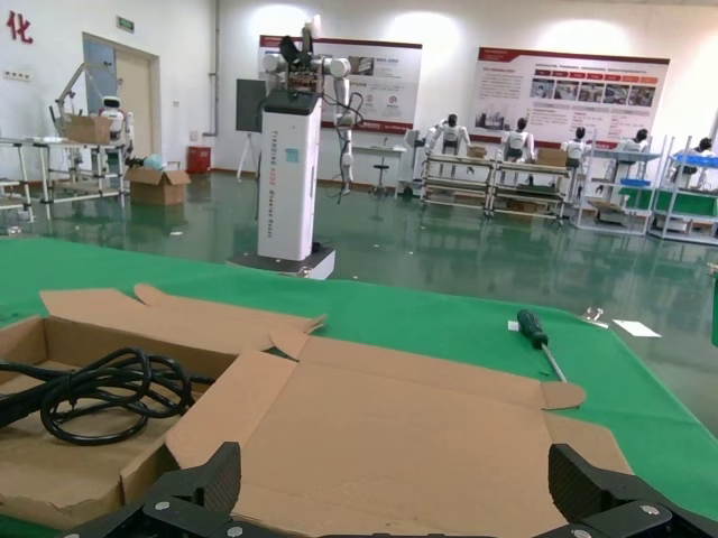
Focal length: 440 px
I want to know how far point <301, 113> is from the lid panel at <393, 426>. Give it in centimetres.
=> 233.7
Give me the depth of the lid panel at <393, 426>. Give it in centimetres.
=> 35.4
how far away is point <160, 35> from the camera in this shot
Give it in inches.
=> 240.8
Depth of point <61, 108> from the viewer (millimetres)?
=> 5025
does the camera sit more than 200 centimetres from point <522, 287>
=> Yep.
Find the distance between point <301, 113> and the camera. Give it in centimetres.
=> 243.4
